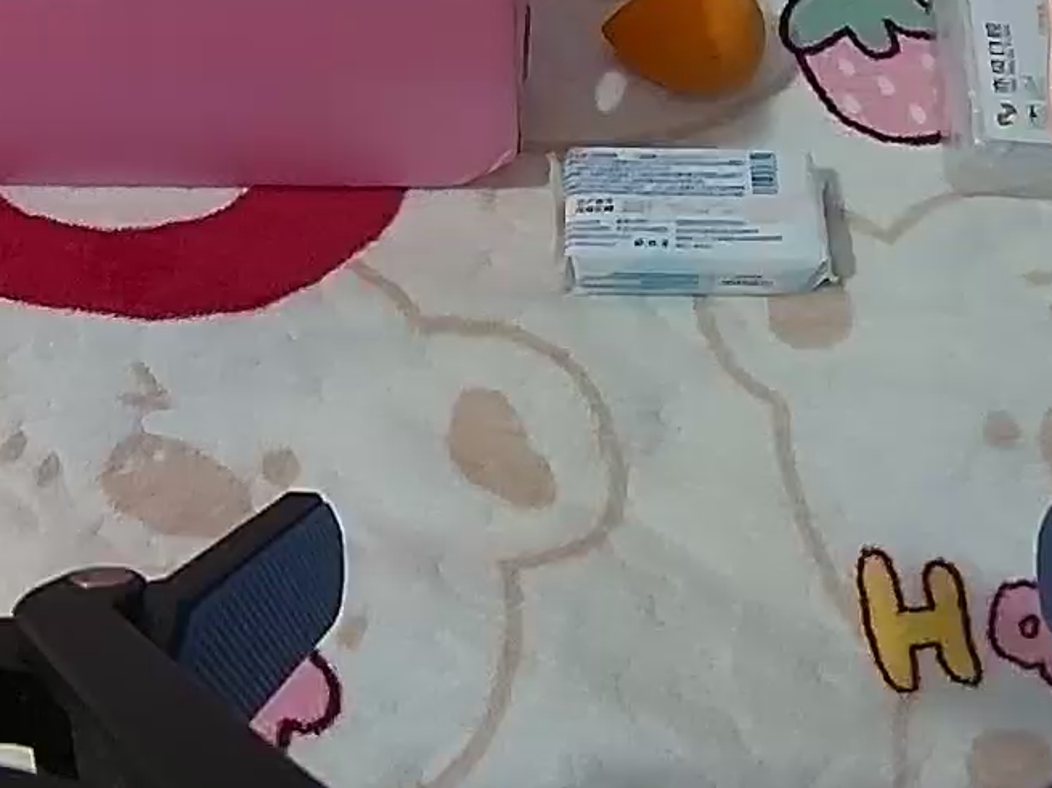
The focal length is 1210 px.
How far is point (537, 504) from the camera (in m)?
0.334
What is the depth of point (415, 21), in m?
0.299
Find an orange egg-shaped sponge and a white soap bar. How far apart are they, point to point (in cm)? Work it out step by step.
Orange egg-shaped sponge: pixel (686, 32), depth ~ 38.6 cm
White soap bar: pixel (651, 220), depth ~ 36.3 cm
Difference in the image plane ~ 6.2 cm
Depth difference = 38.6 - 36.3 = 2.3 cm
Distance = sqrt(difference in the image plane**2 + depth difference**2) = sqrt(6.2**2 + 2.3**2) = 6.6 cm
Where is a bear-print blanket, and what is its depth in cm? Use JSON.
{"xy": [678, 568], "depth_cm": 32.8}
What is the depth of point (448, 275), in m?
0.366
